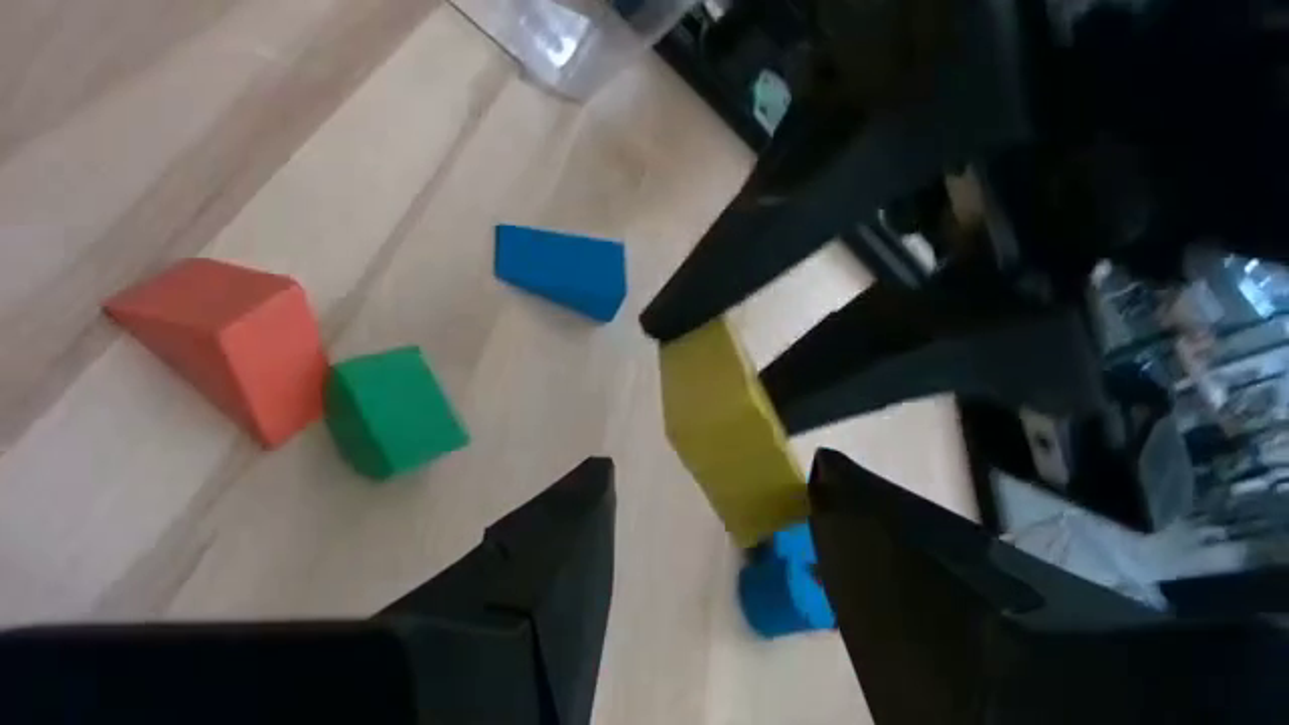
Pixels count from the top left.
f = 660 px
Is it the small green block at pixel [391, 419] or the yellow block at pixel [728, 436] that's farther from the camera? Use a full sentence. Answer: Of the small green block at pixel [391, 419] and the yellow block at pixel [728, 436], the one farther from the camera is the small green block.
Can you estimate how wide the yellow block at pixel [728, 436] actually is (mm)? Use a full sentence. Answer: The width of the yellow block at pixel [728, 436] is 17 mm.
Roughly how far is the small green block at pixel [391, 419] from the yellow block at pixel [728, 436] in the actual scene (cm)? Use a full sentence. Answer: Taking depth into account, the small green block at pixel [391, 419] and the yellow block at pixel [728, 436] are 13.2 cm apart.
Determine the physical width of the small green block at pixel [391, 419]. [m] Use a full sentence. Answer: The breadth of the small green block at pixel [391, 419] is about 0.035 m.
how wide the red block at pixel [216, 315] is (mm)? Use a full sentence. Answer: The red block at pixel [216, 315] is roughly 38 mm across.
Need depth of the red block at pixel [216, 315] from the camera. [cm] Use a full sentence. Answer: Measured from the camera, the red block at pixel [216, 315] is 17.6 cm away.
